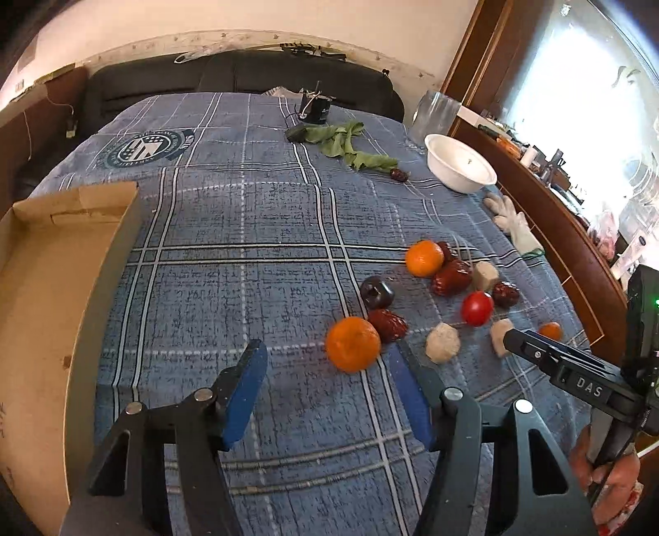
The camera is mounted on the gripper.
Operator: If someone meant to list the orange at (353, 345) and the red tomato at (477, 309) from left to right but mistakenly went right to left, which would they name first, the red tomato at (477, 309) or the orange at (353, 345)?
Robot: the red tomato
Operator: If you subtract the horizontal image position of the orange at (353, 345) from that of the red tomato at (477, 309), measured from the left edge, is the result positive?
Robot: yes
